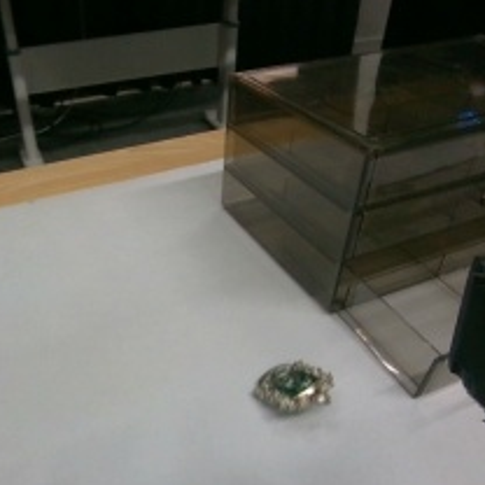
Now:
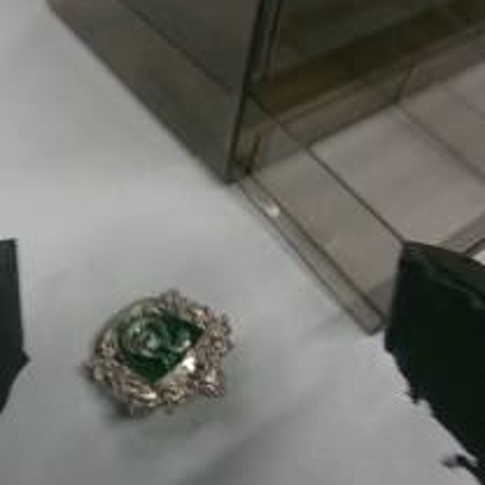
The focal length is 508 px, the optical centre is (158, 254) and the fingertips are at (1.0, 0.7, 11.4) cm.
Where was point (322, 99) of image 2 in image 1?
[390, 269]
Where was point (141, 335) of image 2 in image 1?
[285, 378]
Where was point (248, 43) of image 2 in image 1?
[345, 234]
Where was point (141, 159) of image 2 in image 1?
[279, 296]
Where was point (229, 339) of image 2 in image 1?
[332, 382]
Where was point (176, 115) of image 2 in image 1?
[300, 273]
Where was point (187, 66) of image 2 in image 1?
[310, 247]
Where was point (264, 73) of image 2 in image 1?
[353, 254]
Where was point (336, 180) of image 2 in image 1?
[398, 316]
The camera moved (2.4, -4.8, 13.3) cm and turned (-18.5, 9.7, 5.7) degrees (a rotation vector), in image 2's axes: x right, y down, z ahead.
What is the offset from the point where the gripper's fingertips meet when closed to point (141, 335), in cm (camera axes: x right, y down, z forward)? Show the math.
Match in image 1: (285, 378)
Lens distortion: small
With the camera's turn undone = (285, 378) rotated by (18.5, -9.7, -5.7) degrees = (197, 202)
Parallax in y = 202 - 335 = -133 px
Pixels from centre = 202 - 254 = -52 px
Depth = (focal length * move down - pixels from centre * move ahead) / parallax = (508 * (-4.8) - (-52) * 13.3) / (-133) = (-2438.4 - (-691.6)) / (-133) = -1746.8 / (-133) = 13.1 cm
Right of the camera = (x - centre x) * depth / focal length = (141 - 158) * 13.1 / 508 = -0.4 cm
Down from the camera = (y - centre y) * depth / focal length = (335 - 254) * 13.1 / 508 = 2.1 cm
Offset = (right, down, depth) - fingertips = (-0.4, 2.1, 13.1) - (1.0, 0.7, 11.4) = (-1.4, 1.4, 1.7) cm
Would the fingertips close on that exact spot? no
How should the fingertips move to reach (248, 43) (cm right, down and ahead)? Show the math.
Match in image 1: (345, 234)
Lens distortion: small
With the camera's turn undone = (345, 234) rotated by (18.5, -9.7, -5.7) degrees = (250, 51)
Parallax in y = 51 - 43 = 8 px, too small to triangulate
Depth ~ 13.0 cm
Right of the camera = (x - centre x) * depth / focal length = (248 - 158) * 13.0 / 508 = 2.3 cm
Down from the camera = (y - centre y) * depth / focal length = (43 - 254) * 13.0 / 508 = -5.4 cm
Offset = (right, down, depth) - fingertips = (2.3, -5.4, 13.0) - (1.0, 0.7, 11.4) = (1.3, -6.1, 1.6) cm
Would the fingertips close on that exact spot? no
